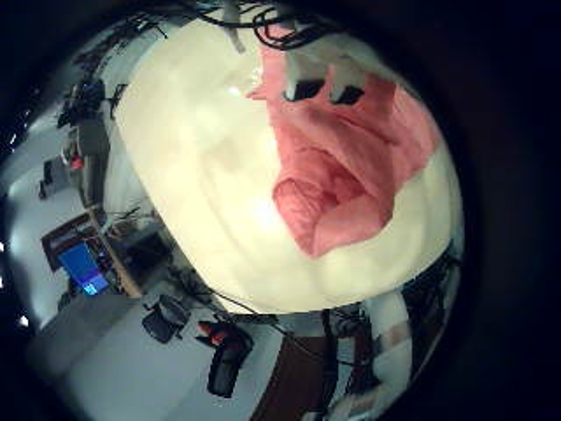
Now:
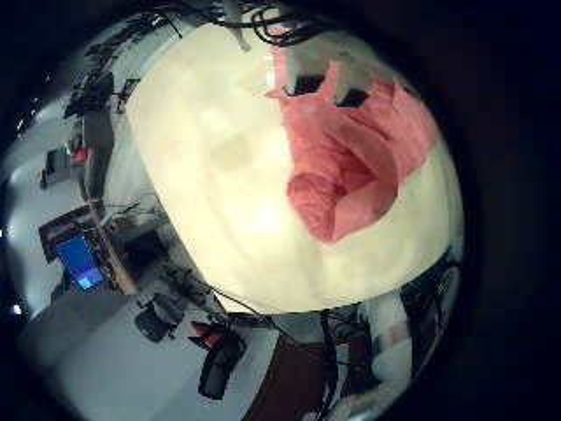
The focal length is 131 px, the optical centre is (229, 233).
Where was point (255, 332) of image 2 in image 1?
[261, 329]
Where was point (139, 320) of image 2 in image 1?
[146, 322]
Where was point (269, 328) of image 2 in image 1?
[274, 326]
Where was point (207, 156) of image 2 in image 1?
[198, 161]
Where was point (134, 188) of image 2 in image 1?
[132, 193]
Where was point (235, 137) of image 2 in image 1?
[225, 139]
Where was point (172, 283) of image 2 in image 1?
[178, 283]
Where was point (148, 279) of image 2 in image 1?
[153, 281]
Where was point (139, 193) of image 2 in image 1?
[138, 198]
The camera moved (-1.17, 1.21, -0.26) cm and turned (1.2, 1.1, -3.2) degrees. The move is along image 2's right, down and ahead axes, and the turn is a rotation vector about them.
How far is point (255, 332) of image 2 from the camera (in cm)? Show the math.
Same point in image 1: (261, 329)
Lens distortion: too large to triangulate
Depth ≈ 141.5 cm
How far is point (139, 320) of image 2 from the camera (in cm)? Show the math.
Same point in image 1: (146, 322)
Lens distortion: too large to triangulate
Depth ≈ 124.0 cm
